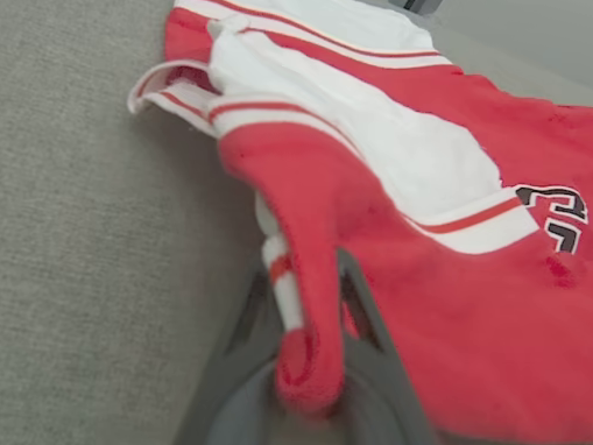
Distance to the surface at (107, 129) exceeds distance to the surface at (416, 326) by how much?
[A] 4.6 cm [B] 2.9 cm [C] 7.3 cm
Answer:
B
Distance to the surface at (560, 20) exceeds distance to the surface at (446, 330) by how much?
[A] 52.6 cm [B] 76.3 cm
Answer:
A
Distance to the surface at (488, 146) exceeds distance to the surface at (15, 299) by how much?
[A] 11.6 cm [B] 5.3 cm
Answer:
A
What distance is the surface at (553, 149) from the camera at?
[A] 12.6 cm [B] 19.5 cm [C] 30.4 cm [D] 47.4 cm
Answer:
C
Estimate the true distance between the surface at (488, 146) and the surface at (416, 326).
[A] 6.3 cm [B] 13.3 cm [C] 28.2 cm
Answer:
B
